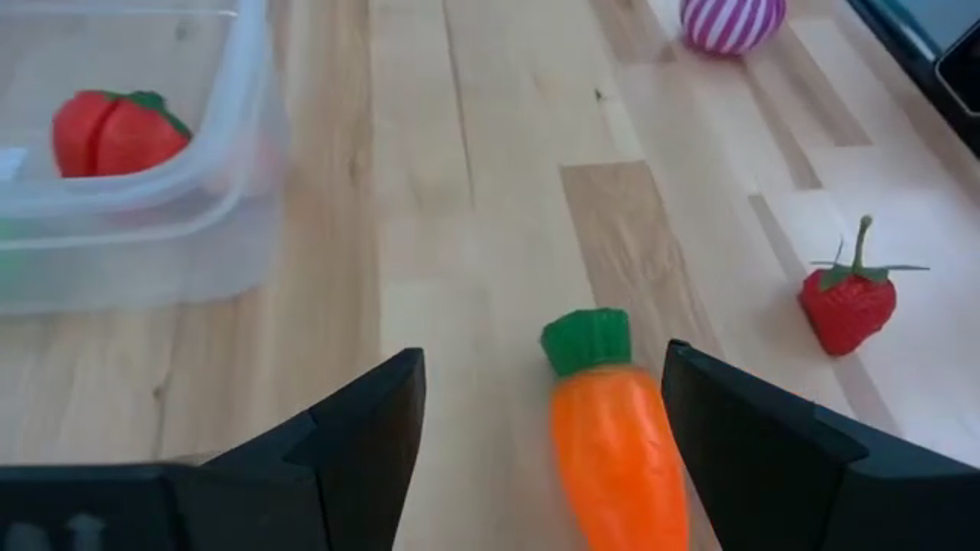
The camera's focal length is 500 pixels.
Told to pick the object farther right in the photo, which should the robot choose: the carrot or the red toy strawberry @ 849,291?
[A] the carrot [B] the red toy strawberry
B
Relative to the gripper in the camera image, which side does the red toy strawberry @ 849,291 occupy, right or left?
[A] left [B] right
B
